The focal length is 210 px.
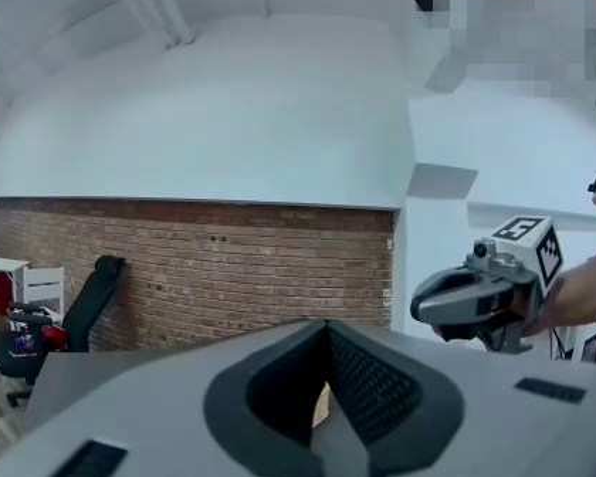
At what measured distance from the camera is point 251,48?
1253 mm

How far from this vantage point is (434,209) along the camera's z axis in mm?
1052

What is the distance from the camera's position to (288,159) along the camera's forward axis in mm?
1185

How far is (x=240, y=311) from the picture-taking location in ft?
4.31

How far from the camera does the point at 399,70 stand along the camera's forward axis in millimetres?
1155

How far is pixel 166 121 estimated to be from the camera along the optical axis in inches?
49.94

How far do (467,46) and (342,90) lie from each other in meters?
0.79

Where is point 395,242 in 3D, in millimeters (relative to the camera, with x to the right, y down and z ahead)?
(591, 30, 1231)

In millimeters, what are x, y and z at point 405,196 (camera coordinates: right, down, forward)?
(593, -226, 1082)

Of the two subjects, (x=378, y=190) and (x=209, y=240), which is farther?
(x=209, y=240)

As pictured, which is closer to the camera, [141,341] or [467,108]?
[467,108]

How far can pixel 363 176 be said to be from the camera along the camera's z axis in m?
1.15

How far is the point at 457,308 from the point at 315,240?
113.2 cm

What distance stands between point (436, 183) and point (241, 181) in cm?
109.8

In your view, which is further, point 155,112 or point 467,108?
point 155,112

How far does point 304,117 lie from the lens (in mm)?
1191

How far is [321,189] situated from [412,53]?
1.12 metres

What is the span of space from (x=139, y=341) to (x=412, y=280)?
187.9 cm

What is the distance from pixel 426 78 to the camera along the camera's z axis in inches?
34.71

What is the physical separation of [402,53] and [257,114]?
1.15 m

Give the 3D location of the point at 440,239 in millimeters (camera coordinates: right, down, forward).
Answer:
(787, 19, 1042)
